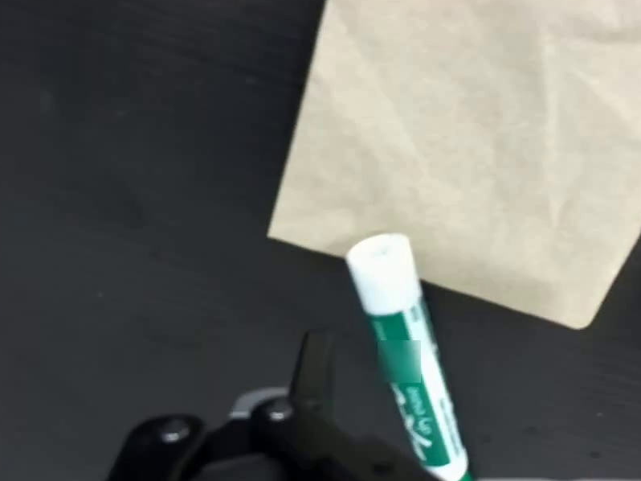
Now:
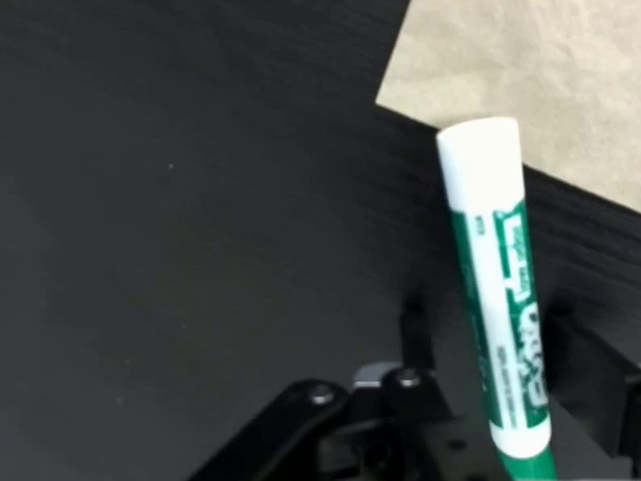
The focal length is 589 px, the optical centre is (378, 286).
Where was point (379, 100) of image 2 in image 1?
[270, 234]
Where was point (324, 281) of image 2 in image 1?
[240, 370]
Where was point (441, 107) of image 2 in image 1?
[321, 235]
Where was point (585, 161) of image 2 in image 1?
[439, 266]
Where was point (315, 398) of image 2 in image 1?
on the gripper
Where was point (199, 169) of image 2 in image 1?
[121, 293]
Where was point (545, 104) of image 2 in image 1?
[402, 228]
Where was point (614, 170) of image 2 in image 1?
[461, 271]
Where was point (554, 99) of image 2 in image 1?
[408, 224]
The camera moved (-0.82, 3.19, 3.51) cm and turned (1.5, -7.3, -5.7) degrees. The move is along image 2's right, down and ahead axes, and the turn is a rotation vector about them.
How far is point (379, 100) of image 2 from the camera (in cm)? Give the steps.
Match in image 1: (270, 234)
Lens distortion: small
Without the rotation = (270, 234) rotated by (-1.5, 7.3, 5.7) degrees = (351, 244)
Disparity in y = 244 − 100 = 144 px
Pixels from centre = 244 − 286 = -42 px
Depth = (focal length × move down − pixels from centre × move ahead) / disparity = (589 × 3.19 − (-42) × 3.51) / 144 = (1878.91 − (-147.42)) / 144 = 2026.33 / 144 = 14.1 cm
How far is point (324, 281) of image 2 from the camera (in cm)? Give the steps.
Match in image 1: (240, 370)
Lens distortion: small
Without the rotation = (240, 370) rotated by (-1.5, 7.3, 5.7) degrees = (309, 374)
Disparity in y = 374 − 281 = 93 px
Pixels from centre = 374 − 286 = 88 px
Depth = (focal length × move down − pixels from centre × move ahead) / disparity = (589 × 3.19 − 88 × 3.51) / 93 = (1878.91 − 308.88) / 93 = 1570.03 / 93 = 16.9 cm
